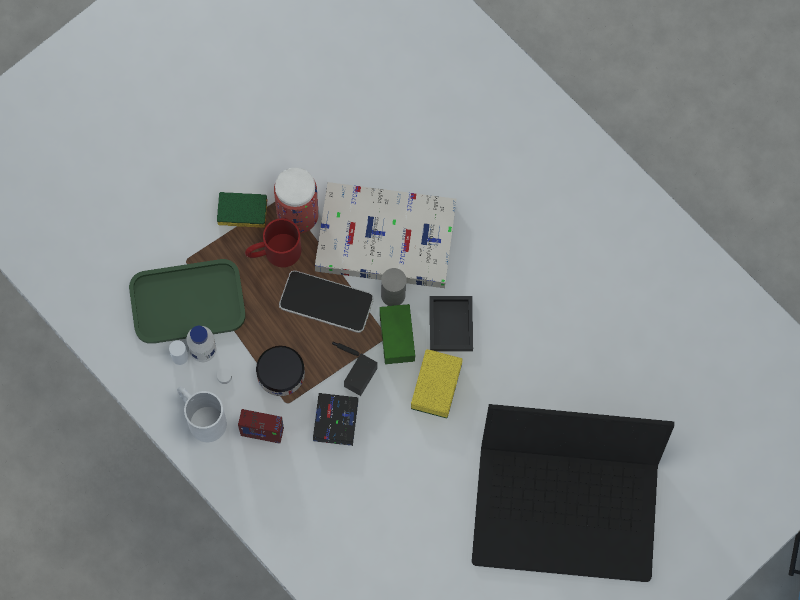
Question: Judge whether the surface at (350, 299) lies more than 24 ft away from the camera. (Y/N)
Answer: N

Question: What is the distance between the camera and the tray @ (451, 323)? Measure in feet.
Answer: 11.7 ft

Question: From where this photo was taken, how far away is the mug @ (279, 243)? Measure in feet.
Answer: 11.8 ft

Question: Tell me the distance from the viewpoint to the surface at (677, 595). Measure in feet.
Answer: 11.3 ft

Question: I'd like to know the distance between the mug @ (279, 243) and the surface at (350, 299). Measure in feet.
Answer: 0.5 ft

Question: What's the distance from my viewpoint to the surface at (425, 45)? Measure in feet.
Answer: 12.3 ft

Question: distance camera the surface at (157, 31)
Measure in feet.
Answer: 12.3 ft

